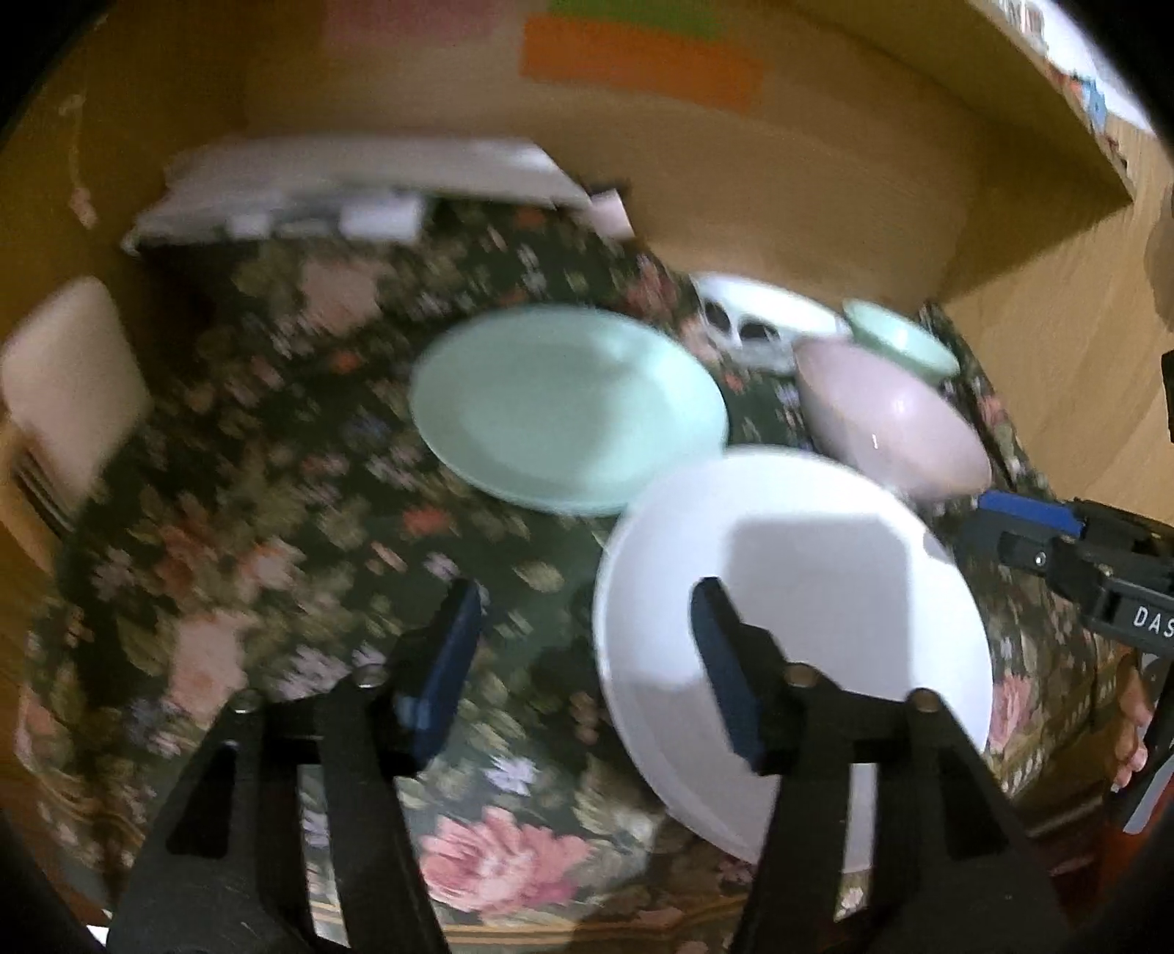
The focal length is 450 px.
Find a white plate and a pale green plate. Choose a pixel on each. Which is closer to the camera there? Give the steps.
White plate: pixel (821, 558), depth ≈ 19.9 cm
Pale green plate: pixel (560, 409), depth ≈ 26.7 cm
Comparison: 19.9 < 26.7
Closer: white plate
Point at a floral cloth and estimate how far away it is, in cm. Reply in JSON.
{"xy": [279, 525], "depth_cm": 18.1}
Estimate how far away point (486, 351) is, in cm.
28.7
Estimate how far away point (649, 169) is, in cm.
33.1
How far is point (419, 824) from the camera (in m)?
0.109
